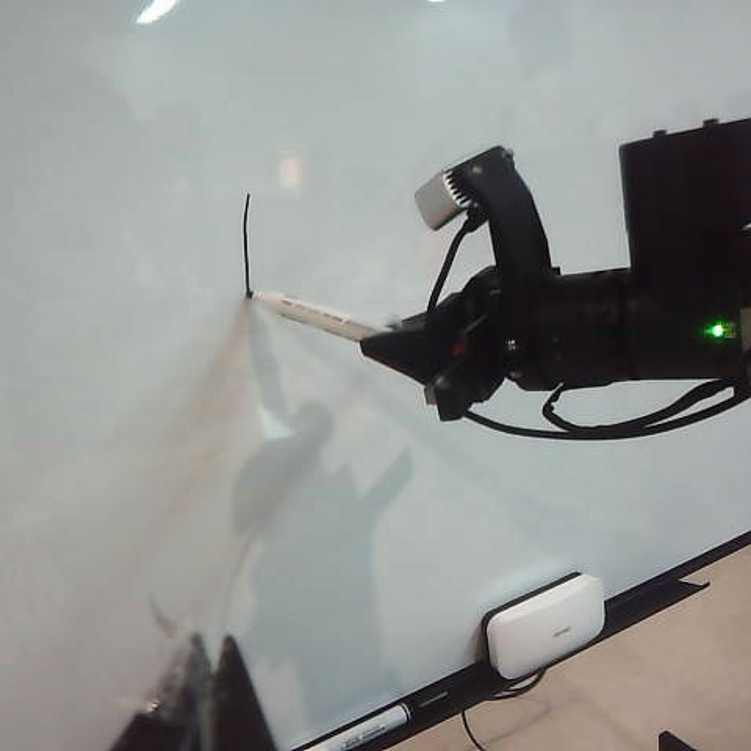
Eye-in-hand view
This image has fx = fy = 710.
am i left of the marker pen at (312, 315)
True or false?
True
From the fingertips, how far forward (along the gripper axis) is the marker pen at (312, 315)? Answer in a sentence.
In the pointing direction, the distance still to close between the jaws and the marker pen at (312, 315) is 39.1 cm.
Please report the distance between the fingertips and the single thin black stroke at (244, 243). Reply in plain English.
Straight-line range from the fingertips to the single thin black stroke at (244, 243): 42.1 cm.
